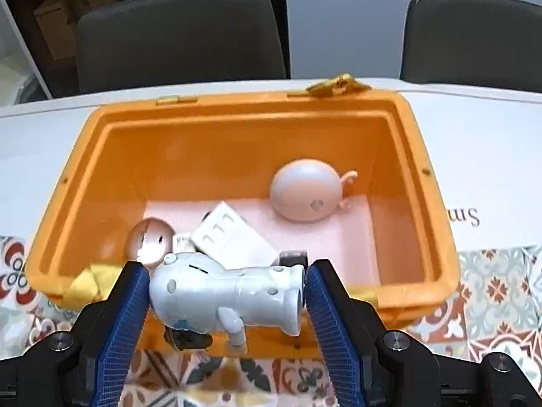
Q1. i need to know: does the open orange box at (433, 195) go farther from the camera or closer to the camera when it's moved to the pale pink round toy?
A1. Farther

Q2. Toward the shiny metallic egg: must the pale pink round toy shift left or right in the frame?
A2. Left

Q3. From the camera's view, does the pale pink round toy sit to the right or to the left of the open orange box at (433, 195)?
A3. Left

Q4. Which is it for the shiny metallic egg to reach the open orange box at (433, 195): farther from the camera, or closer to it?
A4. Closer

